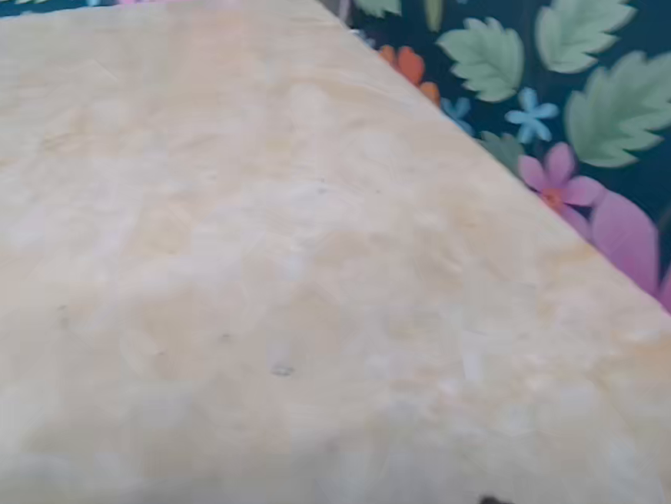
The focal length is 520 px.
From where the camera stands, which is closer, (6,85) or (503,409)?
(503,409)

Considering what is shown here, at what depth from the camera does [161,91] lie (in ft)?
1.084

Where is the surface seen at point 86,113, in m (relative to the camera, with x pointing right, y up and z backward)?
(-0.154, 0.081, -0.295)

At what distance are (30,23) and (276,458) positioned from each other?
38.6 centimetres

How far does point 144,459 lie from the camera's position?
164 millimetres

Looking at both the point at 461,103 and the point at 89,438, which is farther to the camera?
the point at 461,103

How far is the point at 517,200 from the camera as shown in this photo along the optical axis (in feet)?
1.035

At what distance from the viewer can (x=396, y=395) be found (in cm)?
20.7

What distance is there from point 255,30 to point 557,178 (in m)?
0.246

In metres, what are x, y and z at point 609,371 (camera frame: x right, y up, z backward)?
(0.103, -0.044, -0.240)

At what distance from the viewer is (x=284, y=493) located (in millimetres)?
170

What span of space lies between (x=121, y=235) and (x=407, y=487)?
0.154m

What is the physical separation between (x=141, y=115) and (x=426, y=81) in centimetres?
22.6

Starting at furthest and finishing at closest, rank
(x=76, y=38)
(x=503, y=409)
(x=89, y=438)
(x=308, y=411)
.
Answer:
(x=76, y=38) → (x=503, y=409) → (x=308, y=411) → (x=89, y=438)

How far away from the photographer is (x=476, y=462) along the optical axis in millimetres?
196

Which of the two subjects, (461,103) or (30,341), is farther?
(461,103)

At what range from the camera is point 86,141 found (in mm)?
275

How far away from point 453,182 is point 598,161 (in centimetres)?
8.0

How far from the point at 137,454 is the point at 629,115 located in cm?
29.2

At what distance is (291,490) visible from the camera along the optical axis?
17.1 cm

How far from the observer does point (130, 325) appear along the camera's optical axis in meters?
0.198

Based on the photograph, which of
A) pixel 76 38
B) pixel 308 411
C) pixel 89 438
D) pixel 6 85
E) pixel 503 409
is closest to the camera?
pixel 89 438

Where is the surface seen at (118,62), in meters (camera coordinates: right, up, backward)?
(-0.157, 0.129, -0.349)
